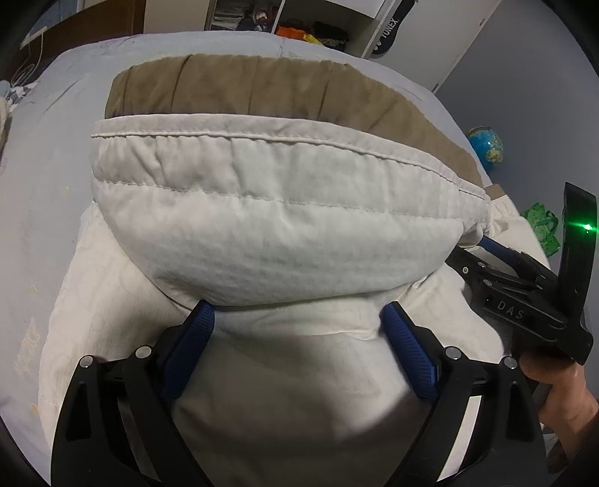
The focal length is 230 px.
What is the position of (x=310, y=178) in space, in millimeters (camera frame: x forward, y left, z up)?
(72, -3, 22)

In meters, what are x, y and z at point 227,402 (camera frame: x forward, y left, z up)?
(0.073, 0.029, -0.062)

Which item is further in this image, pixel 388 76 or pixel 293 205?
pixel 388 76

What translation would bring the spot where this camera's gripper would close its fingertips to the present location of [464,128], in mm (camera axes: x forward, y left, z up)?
(1189, -1336, 986)

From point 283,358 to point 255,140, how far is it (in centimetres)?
8.5

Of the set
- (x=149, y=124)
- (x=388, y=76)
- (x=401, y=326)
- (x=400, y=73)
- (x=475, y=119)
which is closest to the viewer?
(x=149, y=124)

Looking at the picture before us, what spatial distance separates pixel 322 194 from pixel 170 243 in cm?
5.6

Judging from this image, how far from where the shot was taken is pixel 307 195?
7.4cm

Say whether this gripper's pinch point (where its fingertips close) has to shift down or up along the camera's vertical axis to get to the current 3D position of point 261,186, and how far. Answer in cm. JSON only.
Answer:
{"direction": "up", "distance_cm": 5.4}

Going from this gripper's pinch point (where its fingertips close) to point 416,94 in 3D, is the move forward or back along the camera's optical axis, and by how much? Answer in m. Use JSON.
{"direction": "forward", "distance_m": 0.412}

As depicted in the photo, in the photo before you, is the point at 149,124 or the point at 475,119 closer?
the point at 149,124

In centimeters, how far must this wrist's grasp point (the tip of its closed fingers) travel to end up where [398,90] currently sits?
66.5

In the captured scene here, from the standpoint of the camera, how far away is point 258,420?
68mm

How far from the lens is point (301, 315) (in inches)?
3.84

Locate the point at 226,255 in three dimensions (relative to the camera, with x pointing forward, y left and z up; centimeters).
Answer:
(7.5, 2.4, -0.3)

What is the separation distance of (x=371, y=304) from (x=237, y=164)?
84 mm

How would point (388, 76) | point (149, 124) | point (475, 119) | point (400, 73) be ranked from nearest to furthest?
1. point (149, 124)
2. point (388, 76)
3. point (475, 119)
4. point (400, 73)

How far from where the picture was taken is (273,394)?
0.078 meters

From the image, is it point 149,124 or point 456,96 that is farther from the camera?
point 456,96

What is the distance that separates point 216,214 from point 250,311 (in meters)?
0.050

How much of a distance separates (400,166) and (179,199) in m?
0.081

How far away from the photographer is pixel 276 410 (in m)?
0.072

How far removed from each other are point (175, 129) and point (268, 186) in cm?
4.1

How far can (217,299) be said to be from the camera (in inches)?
3.66

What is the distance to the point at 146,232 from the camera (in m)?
0.073

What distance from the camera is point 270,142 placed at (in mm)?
67

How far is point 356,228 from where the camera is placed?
7.7 centimetres
